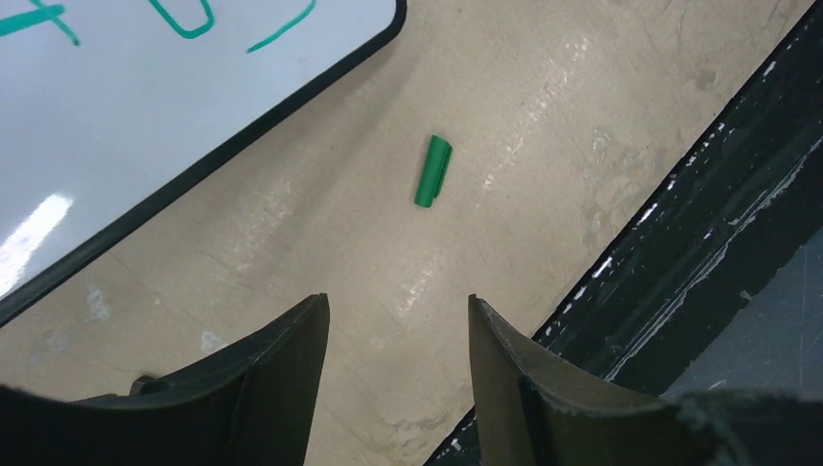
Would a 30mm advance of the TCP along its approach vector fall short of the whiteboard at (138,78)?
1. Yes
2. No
1
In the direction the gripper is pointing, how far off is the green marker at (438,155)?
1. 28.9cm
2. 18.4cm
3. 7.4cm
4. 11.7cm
4
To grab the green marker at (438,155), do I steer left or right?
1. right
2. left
1
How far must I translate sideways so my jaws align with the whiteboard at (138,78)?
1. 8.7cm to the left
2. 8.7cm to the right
1
